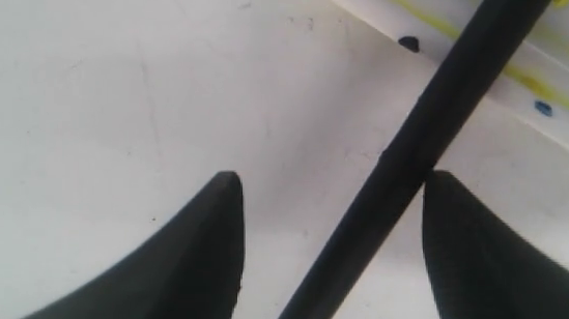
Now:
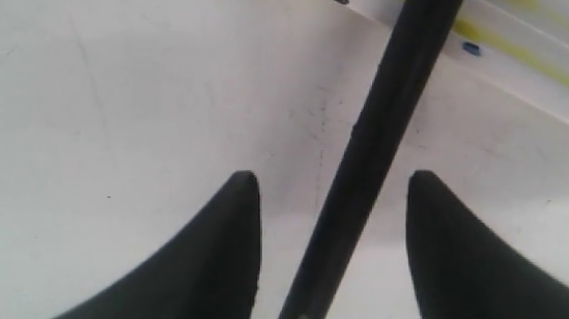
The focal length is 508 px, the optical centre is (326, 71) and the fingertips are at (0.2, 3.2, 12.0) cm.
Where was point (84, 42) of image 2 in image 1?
[147, 61]
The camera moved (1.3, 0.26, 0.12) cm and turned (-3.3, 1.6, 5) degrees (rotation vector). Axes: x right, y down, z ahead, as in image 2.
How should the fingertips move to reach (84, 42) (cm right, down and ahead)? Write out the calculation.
Same point in image 1: (147, 61)
Lens distortion: small
With the camera's turn undone = (147, 61) rotated by (3.3, -1.6, -5) degrees = (129, 48)
Disparity in x = 129 - 84 = 45 px
Pixels from centre = 129 - 326 = -197 px
Depth = (focal length * move right - pixels from centre * move ahead) / disparity = (508 * 1.3 - (-197) * 0.12) / 45 = (660.4 - (-23.64)) / 45 = 684.04 / 45 = 15.2 cm
Right of the camera = (x - centre x) * depth / focal length = (84 - 326) * 15.2 / 508 = -7.2 cm
Down from the camera = (y - centre y) * depth / focal length = (42 - 71) * 15.2 / 508 = -0.9 cm
From the fingertips = (right, down, depth) - fingertips = (-7.2, -0.9, 15.2) - (0.2, 3.2, 12.0) = (-7.4, -4.1, 3.2) cm
Would closing now pinch that exact spot? no
